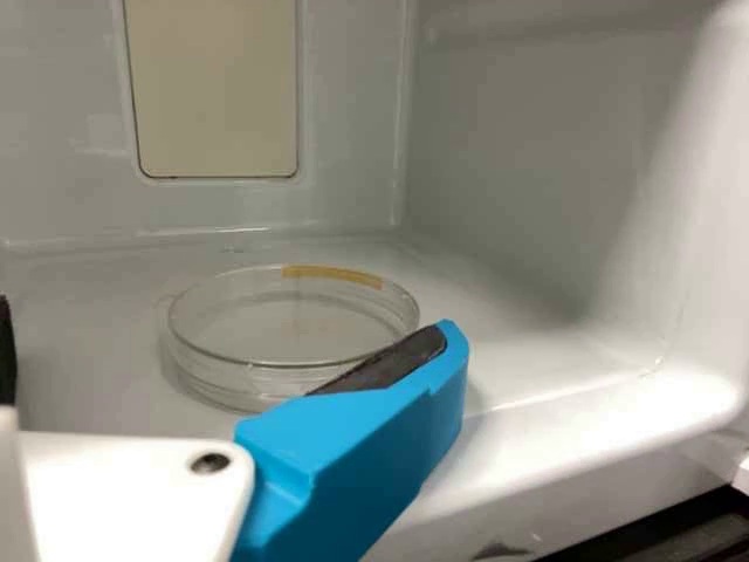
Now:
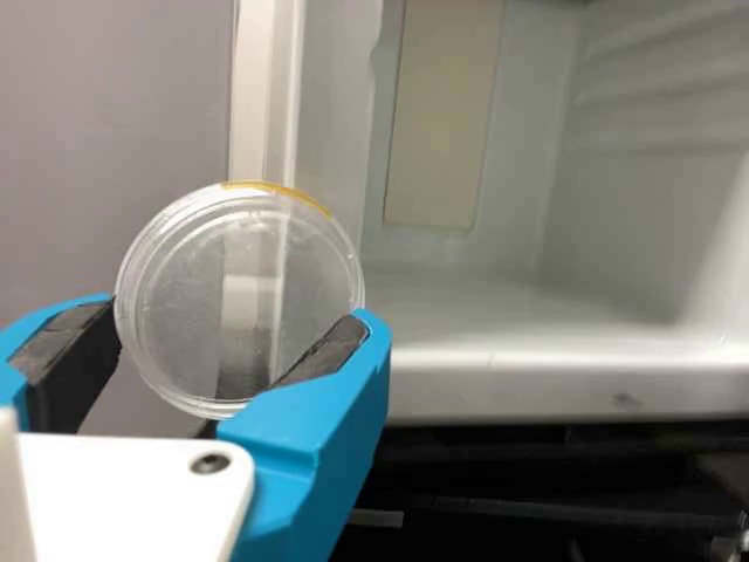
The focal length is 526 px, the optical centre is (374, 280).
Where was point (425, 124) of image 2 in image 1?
out of view
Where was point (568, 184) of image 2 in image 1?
[413, 21]
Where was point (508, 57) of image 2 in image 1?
out of view
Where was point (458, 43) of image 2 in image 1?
out of view
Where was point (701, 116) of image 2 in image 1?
out of view
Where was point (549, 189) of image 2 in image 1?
[385, 32]
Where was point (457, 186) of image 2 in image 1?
[225, 42]
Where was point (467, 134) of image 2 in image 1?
out of view
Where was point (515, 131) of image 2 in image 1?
out of view
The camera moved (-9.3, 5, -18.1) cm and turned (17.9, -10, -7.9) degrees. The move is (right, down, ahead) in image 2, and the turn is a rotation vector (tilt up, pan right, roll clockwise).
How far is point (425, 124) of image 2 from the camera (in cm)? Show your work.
Same point in image 1: out of view, so can't triangulate
Depth ~ 48.8 cm
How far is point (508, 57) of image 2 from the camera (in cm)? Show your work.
Same point in image 1: out of view, so can't triangulate
Depth ~ 48.1 cm
